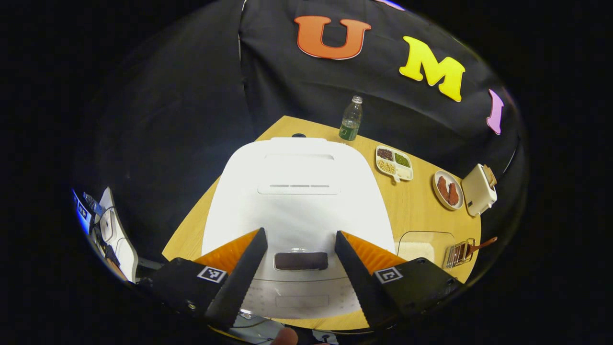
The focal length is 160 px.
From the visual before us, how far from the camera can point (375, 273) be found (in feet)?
0.22

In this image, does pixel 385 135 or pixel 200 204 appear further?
pixel 385 135

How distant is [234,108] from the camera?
2.110 ft

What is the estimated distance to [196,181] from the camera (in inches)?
26.42

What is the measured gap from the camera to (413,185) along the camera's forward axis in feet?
1.36

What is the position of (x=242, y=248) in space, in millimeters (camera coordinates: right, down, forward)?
(-54, 73, 108)

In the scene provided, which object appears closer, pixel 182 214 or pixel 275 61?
pixel 275 61

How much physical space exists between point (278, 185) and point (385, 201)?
312mm

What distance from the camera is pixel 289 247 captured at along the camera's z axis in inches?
5.62

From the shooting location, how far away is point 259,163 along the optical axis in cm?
21.5

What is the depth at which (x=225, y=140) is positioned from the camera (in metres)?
0.71

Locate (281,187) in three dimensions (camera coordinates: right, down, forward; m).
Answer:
(-0.029, 0.020, 0.190)

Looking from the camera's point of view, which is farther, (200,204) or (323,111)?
(323,111)

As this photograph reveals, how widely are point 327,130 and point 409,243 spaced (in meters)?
0.52

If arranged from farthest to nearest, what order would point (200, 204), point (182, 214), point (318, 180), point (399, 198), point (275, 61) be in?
point (182, 214) → point (275, 61) → point (399, 198) → point (200, 204) → point (318, 180)

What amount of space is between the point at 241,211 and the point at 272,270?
0.08 m

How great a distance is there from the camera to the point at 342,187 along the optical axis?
195 millimetres

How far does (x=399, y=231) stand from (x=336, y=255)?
267 mm

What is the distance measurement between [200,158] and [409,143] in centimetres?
103.0

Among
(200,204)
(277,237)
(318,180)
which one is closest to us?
(277,237)

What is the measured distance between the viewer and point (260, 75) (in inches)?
22.48

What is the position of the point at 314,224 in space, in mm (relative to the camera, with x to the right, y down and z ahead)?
(10, 64, 161)

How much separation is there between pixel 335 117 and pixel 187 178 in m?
0.81
